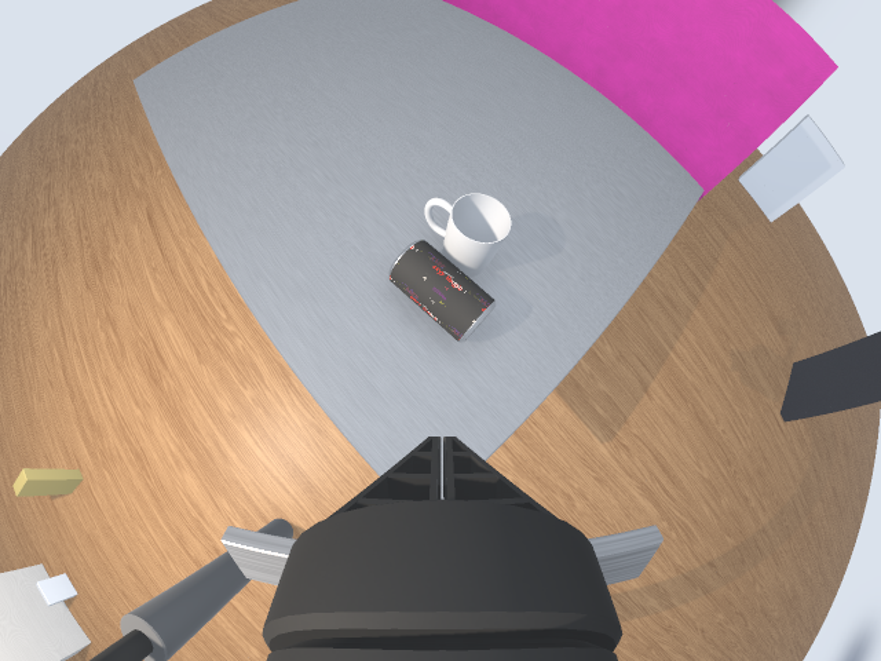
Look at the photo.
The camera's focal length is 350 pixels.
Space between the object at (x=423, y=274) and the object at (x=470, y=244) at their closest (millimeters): 8 millimetres
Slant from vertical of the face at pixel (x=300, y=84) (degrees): 90 degrees
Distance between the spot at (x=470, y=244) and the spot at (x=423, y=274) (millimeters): 63 millimetres
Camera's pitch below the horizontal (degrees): 71 degrees
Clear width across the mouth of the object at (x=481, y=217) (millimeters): 69 millimetres
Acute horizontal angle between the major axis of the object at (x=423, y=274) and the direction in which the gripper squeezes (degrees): 42 degrees
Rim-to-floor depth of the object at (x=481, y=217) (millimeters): 92 millimetres
